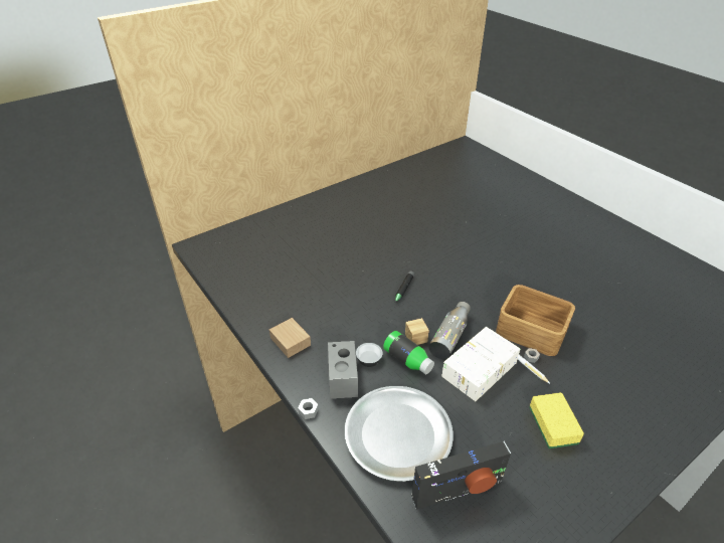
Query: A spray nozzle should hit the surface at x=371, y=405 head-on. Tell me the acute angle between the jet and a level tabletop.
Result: 72°
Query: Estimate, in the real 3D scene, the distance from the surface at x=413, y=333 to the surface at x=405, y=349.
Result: 0.055 m
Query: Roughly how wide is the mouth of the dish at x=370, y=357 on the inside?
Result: 0.046 m
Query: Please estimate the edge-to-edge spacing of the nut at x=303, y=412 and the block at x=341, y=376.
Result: 0.033 m
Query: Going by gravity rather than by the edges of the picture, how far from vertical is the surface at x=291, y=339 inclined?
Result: 89°
